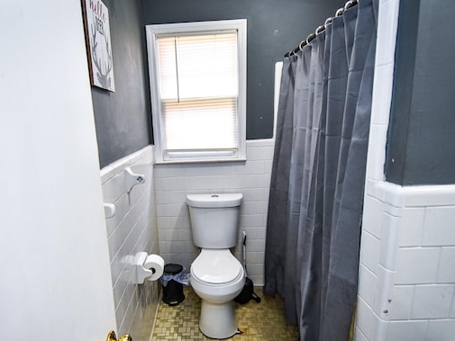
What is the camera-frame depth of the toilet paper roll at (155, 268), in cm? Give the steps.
Edges: (153, 254), (153, 281)
Actual size parallel to the image plane ≈ 14.4 cm
Apparent size = 281 − 254 = 27 px
Focal length ≈ 290 px
Distance = focal length × actual size / apparent size = 290 × 14.4 / 27 = 154.7 cm
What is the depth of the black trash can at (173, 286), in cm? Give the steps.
Edges: (173, 263), (173, 306)
Actual size parallel to the image plane ≈ 34.3 cm
Apparent size = 306 − 263 = 43 px
Distance = focal length × actual size / apparent size = 290 × 34.3 / 43 = 231.3 cm
